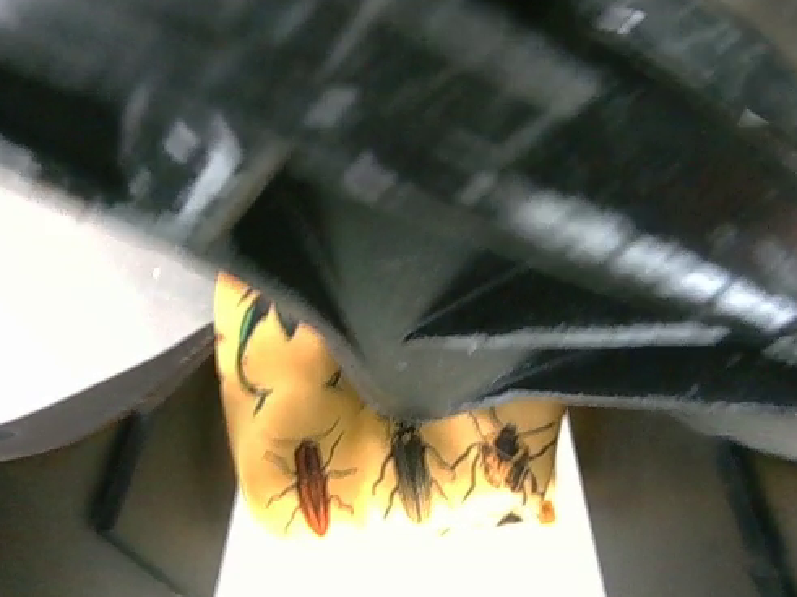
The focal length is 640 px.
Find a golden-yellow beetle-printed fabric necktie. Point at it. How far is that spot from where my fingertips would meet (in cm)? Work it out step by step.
Where the fingertips would meet: pixel (408, 318), depth ≈ 14.9 cm
Golden-yellow beetle-printed fabric necktie: pixel (325, 466), depth ≈ 11.4 cm
Forward = object depth − fingertip depth = 11.4 − 14.9 = -3.5 cm
Right of the fingertips ≈ -1.5 cm
Down from the fingertips ≈ 2.2 cm
Total distance = √(forward² + right² + down²) = √((-3.5)² + (-1.5)² + 2.2²) = 4.4 cm
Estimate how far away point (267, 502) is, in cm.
11.4
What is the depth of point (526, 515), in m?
0.118
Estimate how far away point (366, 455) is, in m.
0.115
